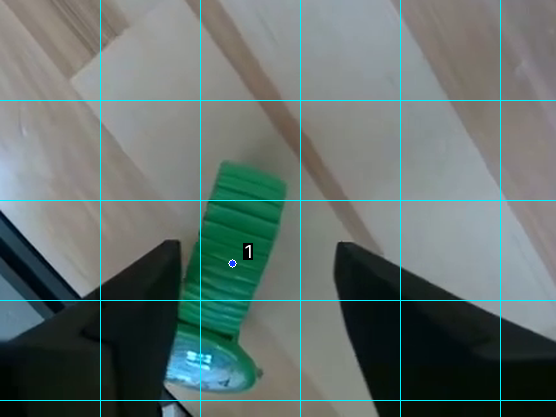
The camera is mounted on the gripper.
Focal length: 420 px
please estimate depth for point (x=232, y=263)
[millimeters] approximately 111 millimeters
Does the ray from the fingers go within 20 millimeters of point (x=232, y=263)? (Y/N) Y
